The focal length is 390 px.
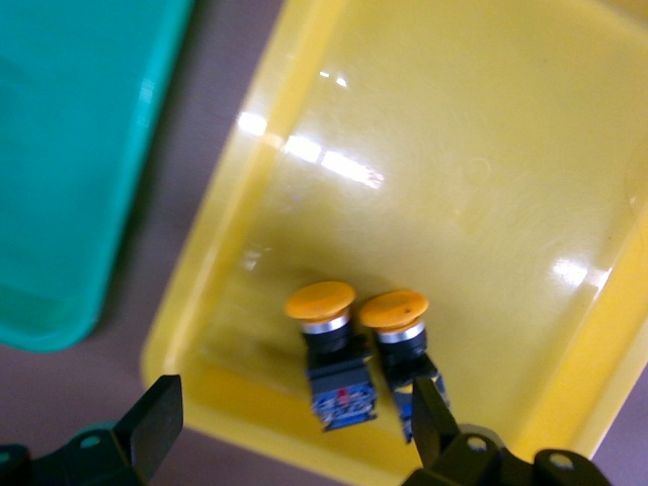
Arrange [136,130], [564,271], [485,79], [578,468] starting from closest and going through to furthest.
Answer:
1. [578,468]
2. [136,130]
3. [485,79]
4. [564,271]

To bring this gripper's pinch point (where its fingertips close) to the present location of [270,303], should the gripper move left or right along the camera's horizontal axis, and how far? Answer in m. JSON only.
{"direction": "left", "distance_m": 0.022}

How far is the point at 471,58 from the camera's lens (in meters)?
0.218

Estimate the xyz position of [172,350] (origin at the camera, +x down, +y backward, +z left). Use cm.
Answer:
(5.8, -21.3, 8.4)

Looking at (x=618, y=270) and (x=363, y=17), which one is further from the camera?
(x=618, y=270)

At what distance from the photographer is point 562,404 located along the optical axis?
0.243 m

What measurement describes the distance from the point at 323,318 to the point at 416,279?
2.52 inches

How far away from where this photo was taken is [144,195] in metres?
0.218

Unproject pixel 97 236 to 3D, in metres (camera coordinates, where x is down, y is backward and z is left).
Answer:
(-0.004, -0.203, 0.120)

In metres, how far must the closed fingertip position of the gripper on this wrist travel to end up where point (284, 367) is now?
0.080

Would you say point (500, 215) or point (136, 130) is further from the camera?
point (500, 215)

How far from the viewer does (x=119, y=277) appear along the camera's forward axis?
0.224 m

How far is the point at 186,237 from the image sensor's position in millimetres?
223

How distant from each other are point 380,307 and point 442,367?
0.215 ft

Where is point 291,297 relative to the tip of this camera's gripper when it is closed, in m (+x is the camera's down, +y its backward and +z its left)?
(-0.029, -0.063, 0.010)

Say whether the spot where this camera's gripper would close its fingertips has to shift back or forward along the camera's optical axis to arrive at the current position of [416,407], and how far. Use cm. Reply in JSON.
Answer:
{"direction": "back", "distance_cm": 2.4}

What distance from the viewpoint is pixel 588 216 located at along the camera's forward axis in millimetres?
236

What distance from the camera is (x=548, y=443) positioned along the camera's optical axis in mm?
243

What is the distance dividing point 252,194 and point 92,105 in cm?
9.7

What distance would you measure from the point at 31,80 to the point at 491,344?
0.303 metres

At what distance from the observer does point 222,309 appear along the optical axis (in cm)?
23.2

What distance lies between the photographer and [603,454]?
0.259m

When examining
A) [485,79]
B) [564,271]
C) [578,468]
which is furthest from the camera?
[564,271]

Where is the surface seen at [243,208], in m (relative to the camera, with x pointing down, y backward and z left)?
(-0.020, -0.215, 0.046)

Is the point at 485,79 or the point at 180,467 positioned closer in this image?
the point at 485,79

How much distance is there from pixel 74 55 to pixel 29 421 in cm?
21.2

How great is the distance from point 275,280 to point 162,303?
6.7cm
